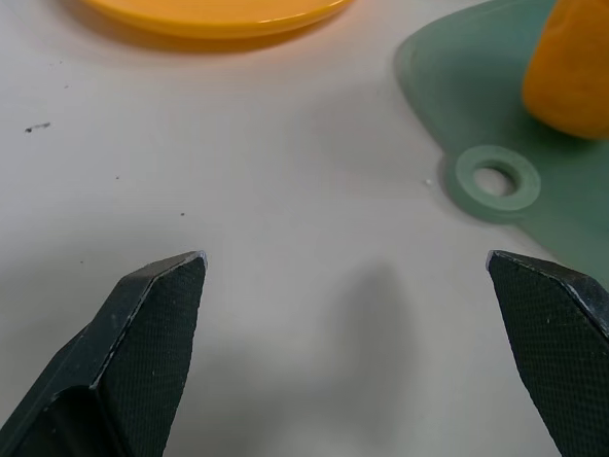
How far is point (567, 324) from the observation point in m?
0.070

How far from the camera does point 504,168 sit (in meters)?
0.166

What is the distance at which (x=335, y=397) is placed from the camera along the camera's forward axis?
0.382 feet

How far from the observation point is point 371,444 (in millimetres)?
110

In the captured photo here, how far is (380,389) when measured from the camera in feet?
0.388

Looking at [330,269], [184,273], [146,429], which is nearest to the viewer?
[146,429]

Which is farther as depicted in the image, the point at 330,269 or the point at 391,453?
the point at 330,269

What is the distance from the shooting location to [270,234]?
147mm

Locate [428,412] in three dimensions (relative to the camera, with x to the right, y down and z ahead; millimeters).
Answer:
(35, 52, 114)

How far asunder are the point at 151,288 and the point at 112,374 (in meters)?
0.017

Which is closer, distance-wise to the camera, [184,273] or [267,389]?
[184,273]

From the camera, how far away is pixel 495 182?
16.2 centimetres

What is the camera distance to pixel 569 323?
69 mm

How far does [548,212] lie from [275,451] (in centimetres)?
13.0

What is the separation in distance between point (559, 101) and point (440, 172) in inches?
2.15

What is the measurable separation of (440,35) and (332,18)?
0.202 ft

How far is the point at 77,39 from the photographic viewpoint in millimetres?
204

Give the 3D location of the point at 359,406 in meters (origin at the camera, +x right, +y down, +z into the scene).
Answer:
(0.016, 0.051, 0.116)

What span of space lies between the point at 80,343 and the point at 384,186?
12.6cm

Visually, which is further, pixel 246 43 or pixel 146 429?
pixel 246 43

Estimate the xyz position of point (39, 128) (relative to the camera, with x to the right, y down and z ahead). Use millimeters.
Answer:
(-112, -43, 172)

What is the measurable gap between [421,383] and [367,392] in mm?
16

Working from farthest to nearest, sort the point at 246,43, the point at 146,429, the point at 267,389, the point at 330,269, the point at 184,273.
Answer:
the point at 246,43 > the point at 330,269 > the point at 267,389 > the point at 184,273 > the point at 146,429
